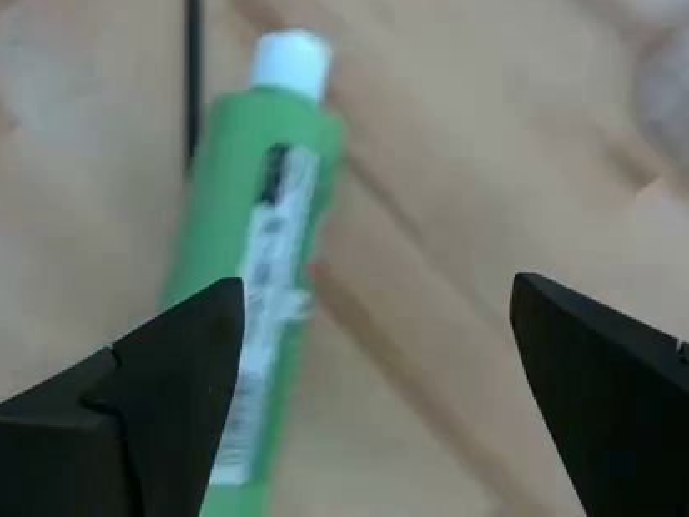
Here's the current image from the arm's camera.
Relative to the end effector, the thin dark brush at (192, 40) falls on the left.
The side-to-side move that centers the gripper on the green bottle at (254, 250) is 3.7 centimetres left.
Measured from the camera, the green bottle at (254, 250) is 16.6 centimetres away.
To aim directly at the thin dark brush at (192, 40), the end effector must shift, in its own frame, up.
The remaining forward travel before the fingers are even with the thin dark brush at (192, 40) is 14.4 centimetres.
